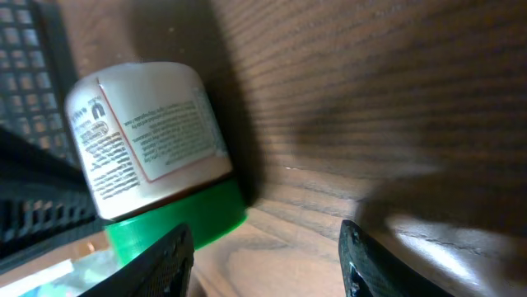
Q: If this picture were rotated 90 degrees counterclockwise, which of the lid or the jar would be further left? Answer in JSON.
A: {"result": "the jar"}
Q: Printing this photo line by line beginning at the top, would the jar start printing earlier than the lid? Answer in JSON.
A: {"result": "yes"}
Q: Taking the jar as zero, is the gripper's sideways error toward the camera's right or left? Answer in JSON.
A: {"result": "right"}
Q: Shifting the gripper to the camera's right: is that moving closer to the jar? Answer in JSON.
A: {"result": "no"}
